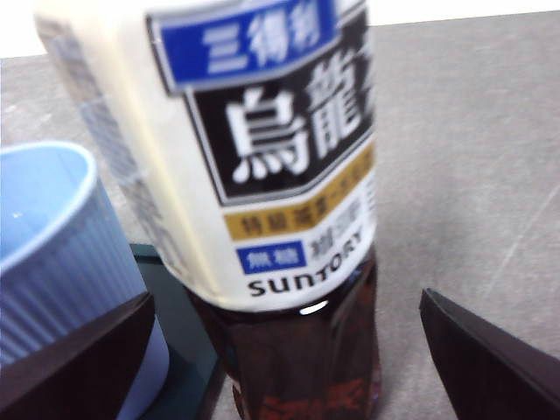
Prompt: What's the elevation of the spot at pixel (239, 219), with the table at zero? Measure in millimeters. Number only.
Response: 126

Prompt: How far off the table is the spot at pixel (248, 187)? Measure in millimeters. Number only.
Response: 133

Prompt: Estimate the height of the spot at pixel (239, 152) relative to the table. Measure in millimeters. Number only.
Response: 141

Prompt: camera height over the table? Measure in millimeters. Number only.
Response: 176

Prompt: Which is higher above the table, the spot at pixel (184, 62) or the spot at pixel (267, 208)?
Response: spot at pixel (184, 62)

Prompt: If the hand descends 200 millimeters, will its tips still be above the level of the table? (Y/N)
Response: N.

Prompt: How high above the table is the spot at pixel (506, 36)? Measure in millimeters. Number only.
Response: 0

